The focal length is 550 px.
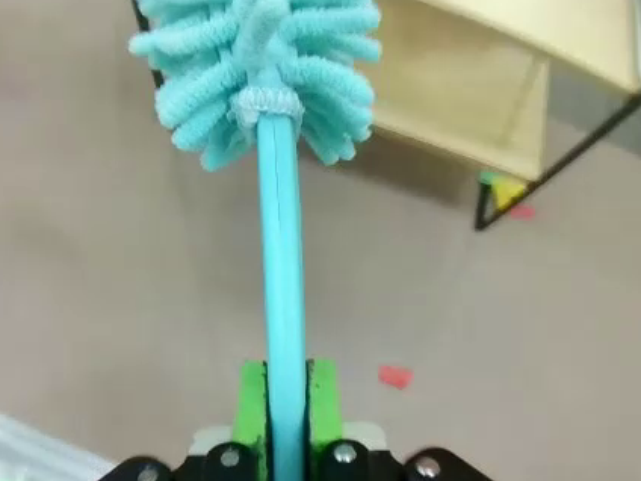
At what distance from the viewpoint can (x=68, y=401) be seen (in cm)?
55.3

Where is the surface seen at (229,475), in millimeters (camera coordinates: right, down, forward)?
(-17, 45, 96)

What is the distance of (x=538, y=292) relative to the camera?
2.150 feet

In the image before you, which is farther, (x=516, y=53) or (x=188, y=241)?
(x=188, y=241)

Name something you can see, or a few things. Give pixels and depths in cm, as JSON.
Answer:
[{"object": "teal duster", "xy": [257, 9], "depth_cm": 11.7}]

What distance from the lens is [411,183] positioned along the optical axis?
2.192 ft

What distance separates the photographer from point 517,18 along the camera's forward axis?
0.33 meters

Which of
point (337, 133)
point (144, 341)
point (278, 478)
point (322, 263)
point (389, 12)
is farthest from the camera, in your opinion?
point (322, 263)

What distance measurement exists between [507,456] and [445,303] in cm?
20.5

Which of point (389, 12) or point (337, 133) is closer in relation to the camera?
point (337, 133)

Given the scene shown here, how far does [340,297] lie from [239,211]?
0.507ft

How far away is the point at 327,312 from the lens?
61.7 cm

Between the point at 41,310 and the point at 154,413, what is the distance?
7.09 inches

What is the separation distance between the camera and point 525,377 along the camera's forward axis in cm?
62.7

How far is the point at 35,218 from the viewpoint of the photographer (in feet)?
1.96

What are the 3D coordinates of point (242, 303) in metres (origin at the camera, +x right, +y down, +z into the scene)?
(-0.087, 0.071, 0.606)

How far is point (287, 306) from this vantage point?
12.6 cm

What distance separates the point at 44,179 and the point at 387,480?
630mm
